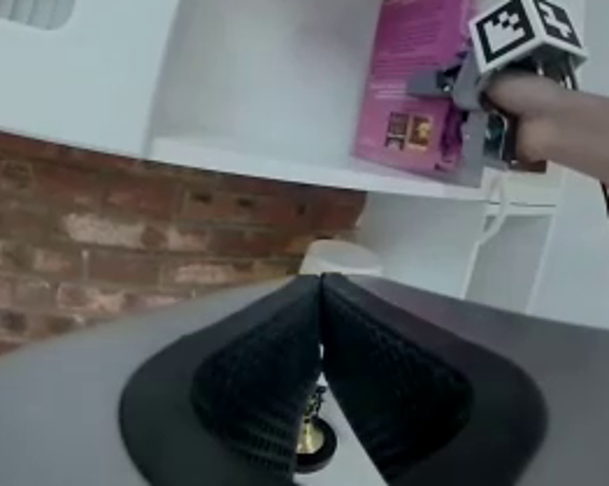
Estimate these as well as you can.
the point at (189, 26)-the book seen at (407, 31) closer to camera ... The point at (189, 26).
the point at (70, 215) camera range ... 46.2 cm.
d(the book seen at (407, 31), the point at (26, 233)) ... 63.7 cm.
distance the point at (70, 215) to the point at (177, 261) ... 17.8 cm.
